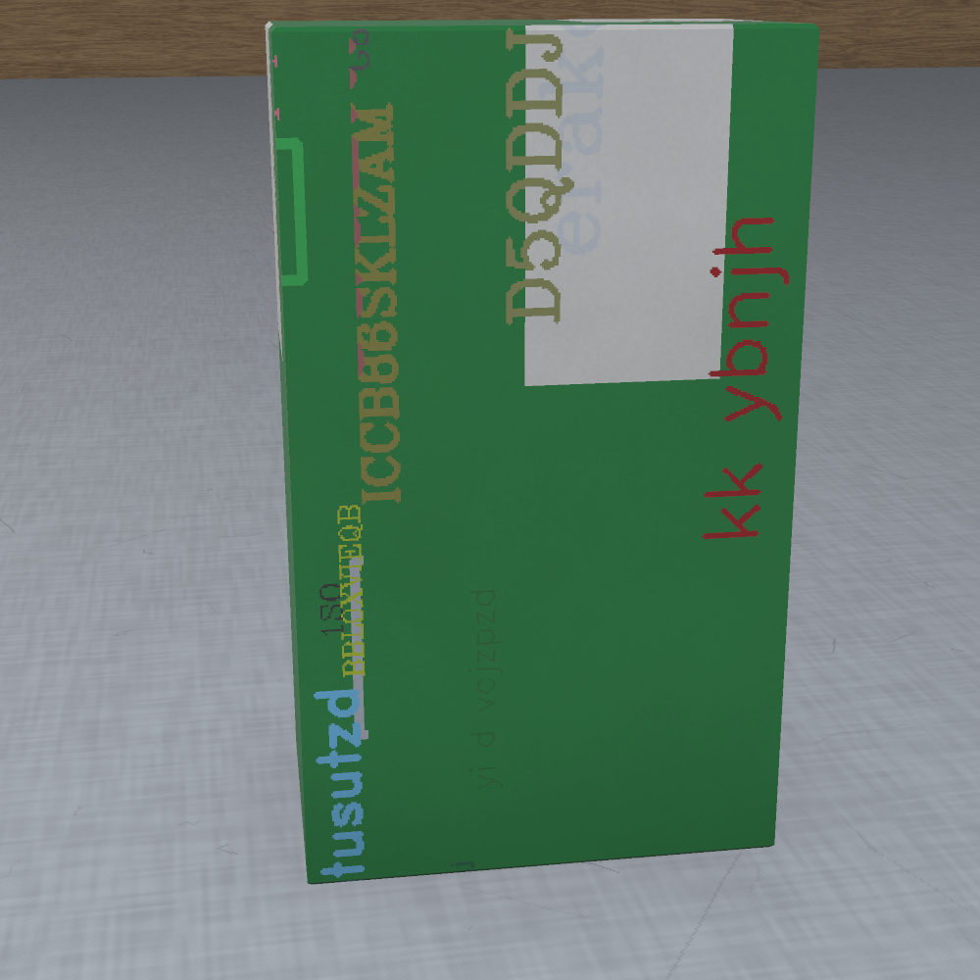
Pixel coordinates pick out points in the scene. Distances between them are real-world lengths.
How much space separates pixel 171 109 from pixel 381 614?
2204 mm

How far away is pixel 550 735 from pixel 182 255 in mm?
794

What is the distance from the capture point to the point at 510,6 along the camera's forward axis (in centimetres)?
337.6

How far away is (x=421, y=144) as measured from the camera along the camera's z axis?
0.266 meters

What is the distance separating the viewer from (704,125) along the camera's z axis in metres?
0.272

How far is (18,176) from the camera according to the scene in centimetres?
149.3

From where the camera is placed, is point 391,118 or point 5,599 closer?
point 391,118

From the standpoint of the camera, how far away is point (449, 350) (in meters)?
0.277

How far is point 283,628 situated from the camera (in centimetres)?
42.8

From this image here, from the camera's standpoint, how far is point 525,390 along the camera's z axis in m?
0.281

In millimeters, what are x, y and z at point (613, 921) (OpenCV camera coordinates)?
(23, 79, 292)

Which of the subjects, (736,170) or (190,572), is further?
(190,572)

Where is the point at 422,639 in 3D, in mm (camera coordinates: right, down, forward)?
(-12, 27, 292)

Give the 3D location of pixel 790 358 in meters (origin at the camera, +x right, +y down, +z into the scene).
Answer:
(0.054, -0.024, 0.287)

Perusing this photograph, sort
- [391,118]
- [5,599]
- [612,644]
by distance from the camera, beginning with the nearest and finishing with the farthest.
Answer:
[391,118] < [612,644] < [5,599]

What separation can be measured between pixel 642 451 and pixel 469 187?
2.24 inches

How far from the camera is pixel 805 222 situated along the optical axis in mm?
280

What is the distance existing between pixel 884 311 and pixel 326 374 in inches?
24.67

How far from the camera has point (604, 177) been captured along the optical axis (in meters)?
0.272

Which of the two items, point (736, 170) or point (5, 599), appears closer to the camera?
point (736, 170)

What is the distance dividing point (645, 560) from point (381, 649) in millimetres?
51

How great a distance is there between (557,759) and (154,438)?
0.346m

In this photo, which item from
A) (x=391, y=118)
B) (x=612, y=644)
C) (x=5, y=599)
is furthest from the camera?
(x=5, y=599)
